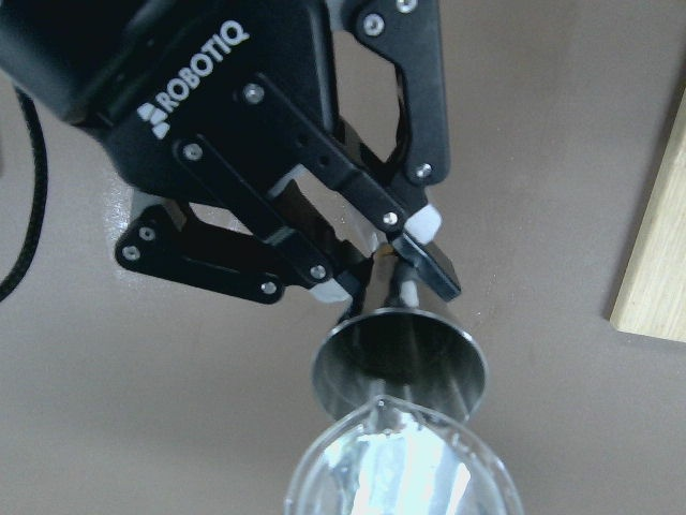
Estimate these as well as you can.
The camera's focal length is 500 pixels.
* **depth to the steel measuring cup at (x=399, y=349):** 15 centimeters
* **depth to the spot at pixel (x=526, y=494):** 48 centimeters
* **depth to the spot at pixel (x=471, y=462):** 11 centimeters
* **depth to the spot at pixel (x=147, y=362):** 49 centimeters
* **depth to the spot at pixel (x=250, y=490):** 52 centimeters
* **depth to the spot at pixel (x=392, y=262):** 18 centimeters
